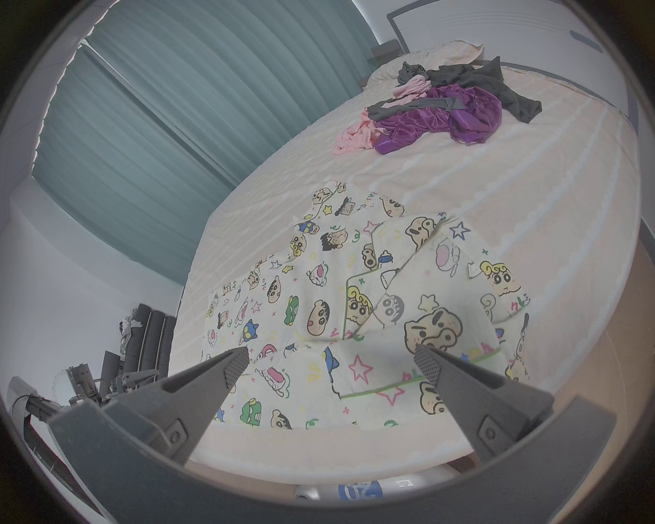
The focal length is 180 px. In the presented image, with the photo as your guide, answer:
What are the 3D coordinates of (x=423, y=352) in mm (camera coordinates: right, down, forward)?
(54, 50, 85)

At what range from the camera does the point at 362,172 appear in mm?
370

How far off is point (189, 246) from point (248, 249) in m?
1.822

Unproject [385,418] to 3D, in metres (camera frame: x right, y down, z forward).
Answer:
(0.058, 0.155, 0.135)

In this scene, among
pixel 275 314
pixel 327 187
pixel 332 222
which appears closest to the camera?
pixel 275 314

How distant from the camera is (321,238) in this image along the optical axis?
31.7 centimetres

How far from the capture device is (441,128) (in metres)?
0.294

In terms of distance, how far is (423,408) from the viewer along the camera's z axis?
0.120 m

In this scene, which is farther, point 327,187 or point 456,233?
point 327,187

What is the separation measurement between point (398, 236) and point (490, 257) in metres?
0.115

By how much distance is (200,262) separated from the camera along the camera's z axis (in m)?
0.765

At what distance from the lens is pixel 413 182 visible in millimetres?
276

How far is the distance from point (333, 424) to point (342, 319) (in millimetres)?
125

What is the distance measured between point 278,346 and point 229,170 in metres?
1.594

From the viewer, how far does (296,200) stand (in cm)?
47.7

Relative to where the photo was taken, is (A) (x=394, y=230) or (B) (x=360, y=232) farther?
(B) (x=360, y=232)

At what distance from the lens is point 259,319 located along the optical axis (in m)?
0.312

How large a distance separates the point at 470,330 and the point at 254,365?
0.293 meters

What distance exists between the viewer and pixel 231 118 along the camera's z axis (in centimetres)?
102.5

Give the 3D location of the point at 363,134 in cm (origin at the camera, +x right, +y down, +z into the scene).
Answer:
(9.4, -32.6, 38.8)

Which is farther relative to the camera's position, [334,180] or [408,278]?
[334,180]

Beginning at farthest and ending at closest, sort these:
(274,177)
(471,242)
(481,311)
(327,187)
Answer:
1. (274,177)
2. (327,187)
3. (471,242)
4. (481,311)

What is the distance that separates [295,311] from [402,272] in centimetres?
16.5
